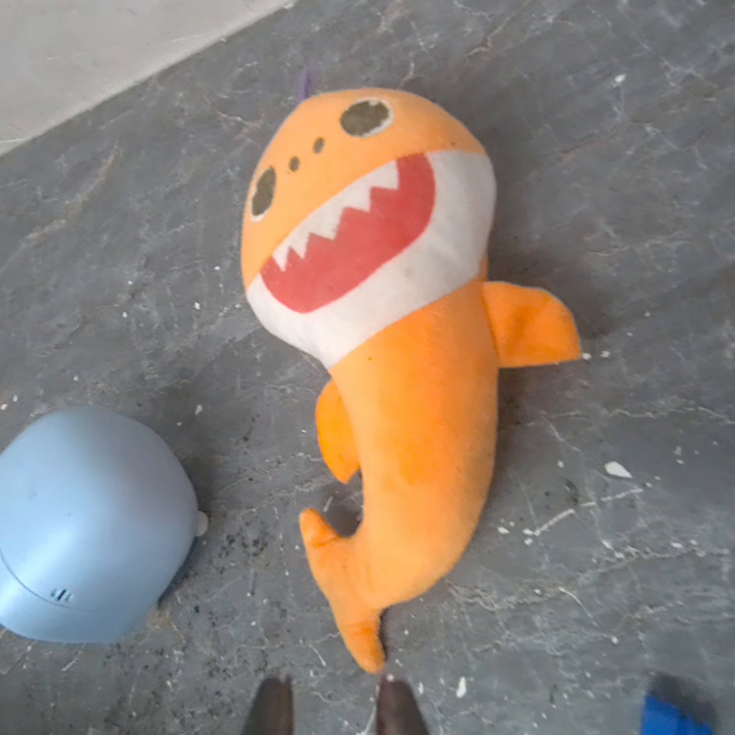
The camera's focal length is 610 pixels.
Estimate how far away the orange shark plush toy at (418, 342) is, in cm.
23.1
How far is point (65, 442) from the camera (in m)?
0.29
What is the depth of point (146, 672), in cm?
33.0
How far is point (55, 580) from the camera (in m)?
0.27
